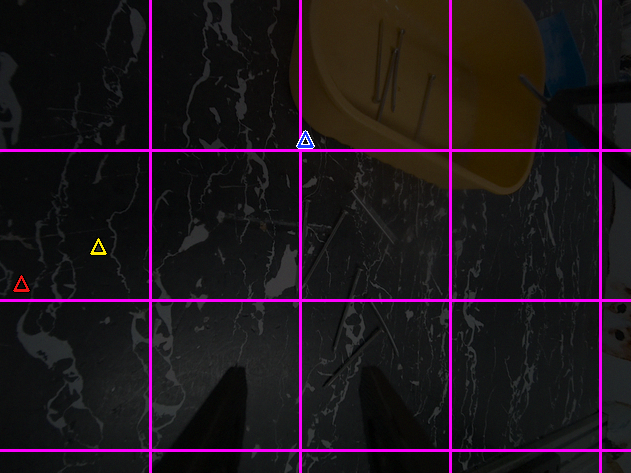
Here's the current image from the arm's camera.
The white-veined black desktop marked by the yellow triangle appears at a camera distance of 15.7 cm.
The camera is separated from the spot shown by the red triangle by 14.2 cm.
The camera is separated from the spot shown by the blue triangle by 21.8 cm.
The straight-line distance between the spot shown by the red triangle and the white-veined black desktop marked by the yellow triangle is 4.0 cm.
